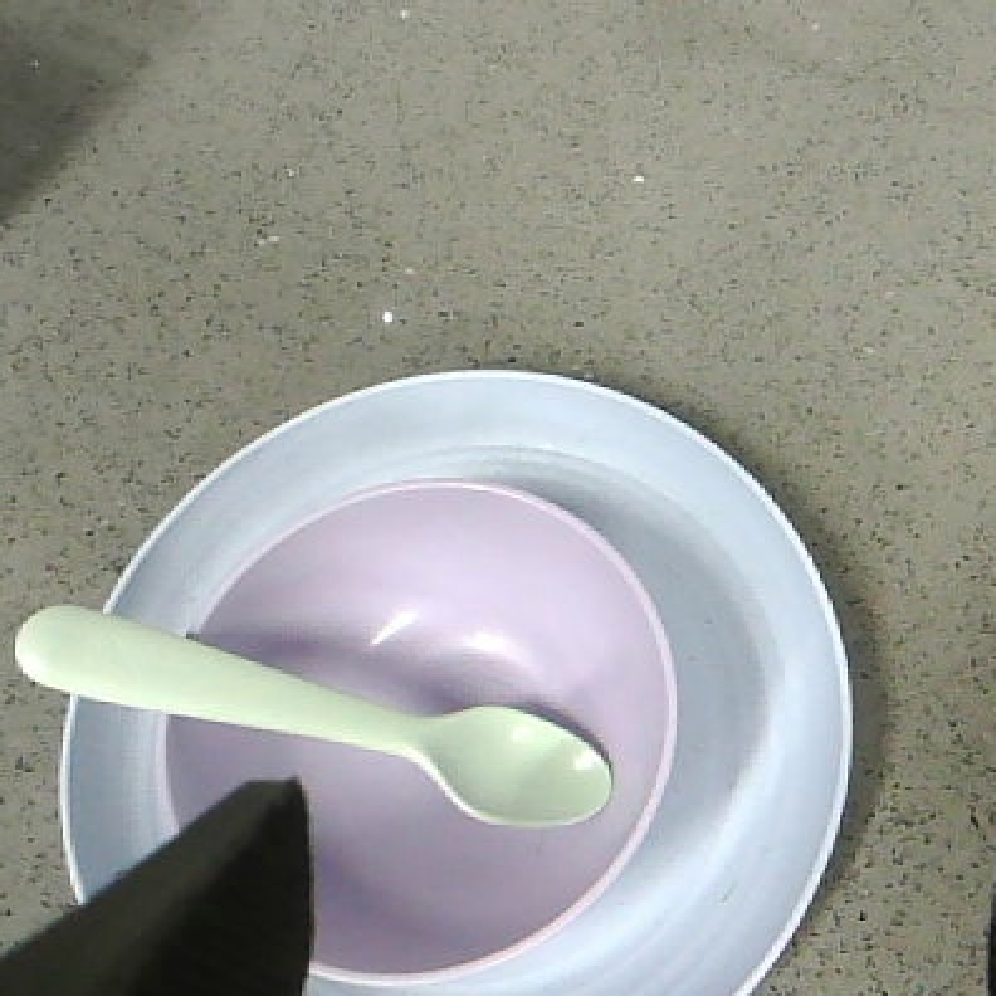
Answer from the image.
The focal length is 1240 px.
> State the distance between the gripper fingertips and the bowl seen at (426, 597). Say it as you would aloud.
twenty-six centimetres
